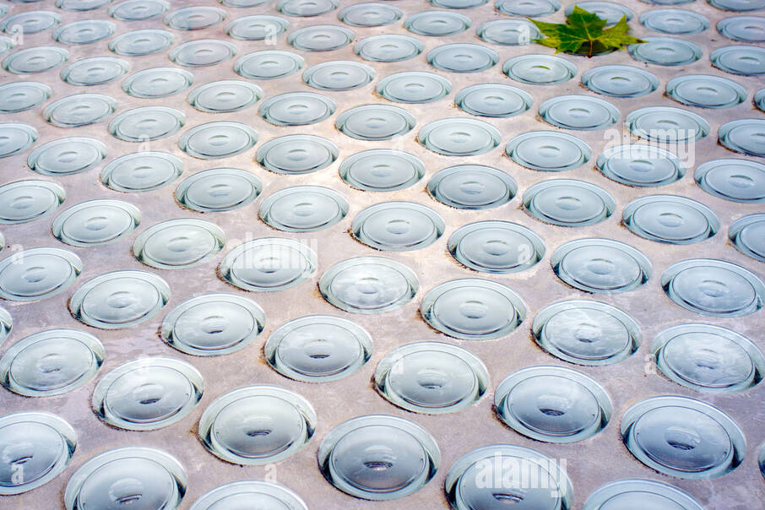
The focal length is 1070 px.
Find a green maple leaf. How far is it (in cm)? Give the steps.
Position in the image: (585, 34)
Edge pixels: (539, 31), (644, 41)
Size in the image = √((644 - 539)² + (41 - 31)²) = 105 px
Actual size ≈ 15.6 cm
Depth = focal length · actual size / size in the image = 1070 · 15.6 / 105 = 159.0 cm
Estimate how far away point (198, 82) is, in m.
1.548
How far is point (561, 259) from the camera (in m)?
1.183
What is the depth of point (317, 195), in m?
1.292
